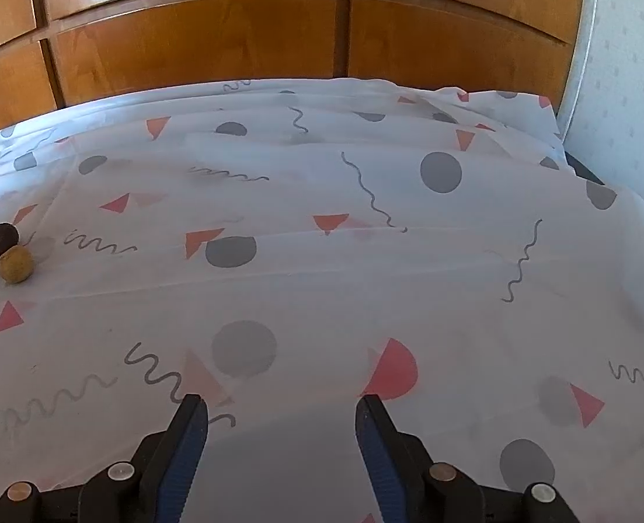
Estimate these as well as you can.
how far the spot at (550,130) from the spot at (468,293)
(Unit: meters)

0.321 meters

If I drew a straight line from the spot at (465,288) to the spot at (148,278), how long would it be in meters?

0.183 meters

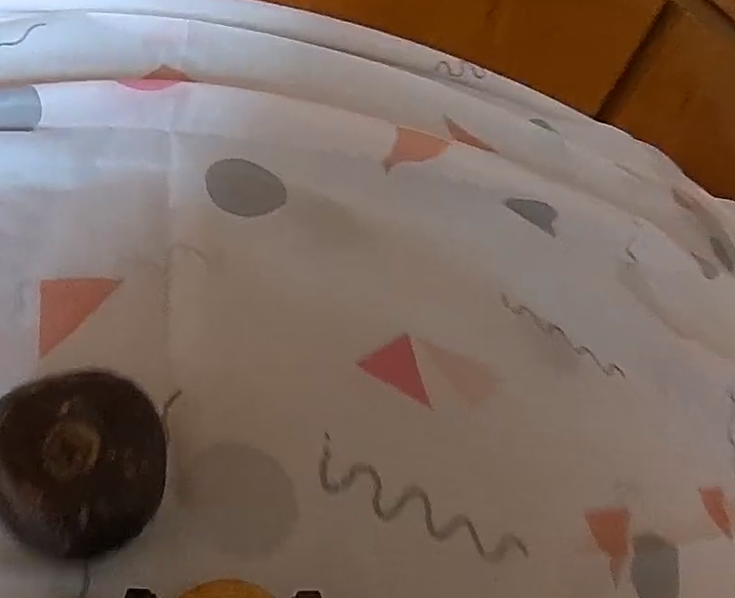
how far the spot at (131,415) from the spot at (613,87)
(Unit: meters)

0.407 meters

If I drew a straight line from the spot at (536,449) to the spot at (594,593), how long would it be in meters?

0.051 meters

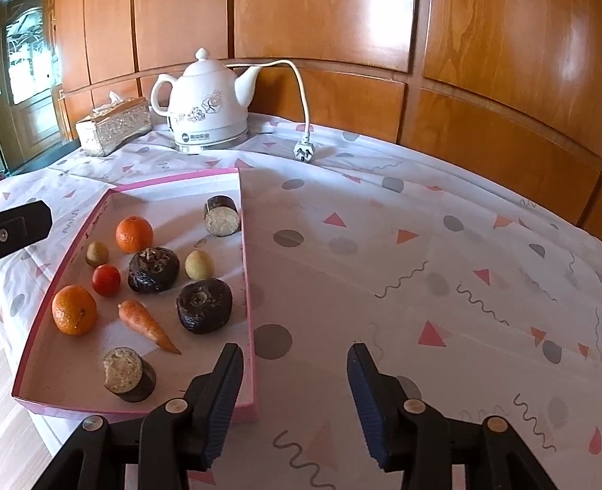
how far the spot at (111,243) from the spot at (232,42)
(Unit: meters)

0.503 meters

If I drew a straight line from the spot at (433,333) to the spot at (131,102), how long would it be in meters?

0.745 meters

